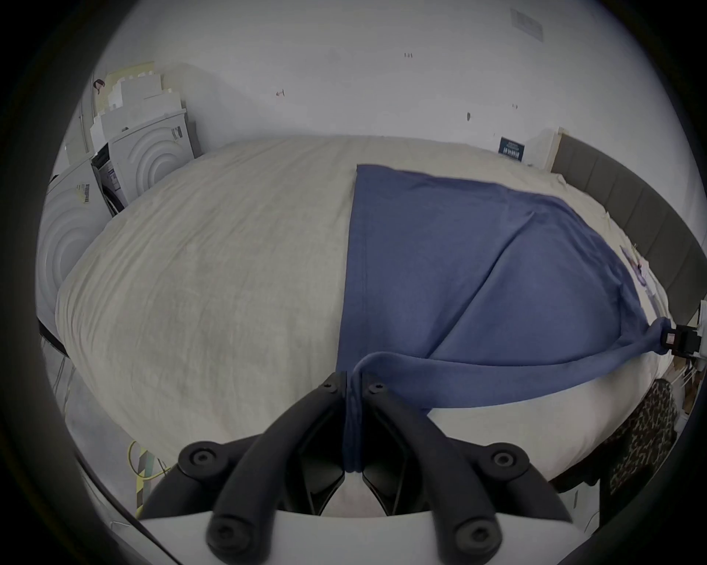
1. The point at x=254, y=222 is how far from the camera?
The distance between the lens and the point at x=254, y=222 is 270 millimetres.
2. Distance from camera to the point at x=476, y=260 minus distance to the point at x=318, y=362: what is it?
Along the depth axis, the point at x=476, y=260 lies beyond the point at x=318, y=362 by 63 millimetres.
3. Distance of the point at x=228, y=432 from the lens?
The point at x=228, y=432 sits 103 millimetres from the camera.
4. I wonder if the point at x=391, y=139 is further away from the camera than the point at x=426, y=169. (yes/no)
yes
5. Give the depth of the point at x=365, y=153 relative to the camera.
From the viewpoint of this photo, the point at x=365, y=153 is 500 millimetres away.
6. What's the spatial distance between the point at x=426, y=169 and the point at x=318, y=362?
distance from the point at x=426, y=169 to the point at x=318, y=362 is roughly 471 millimetres
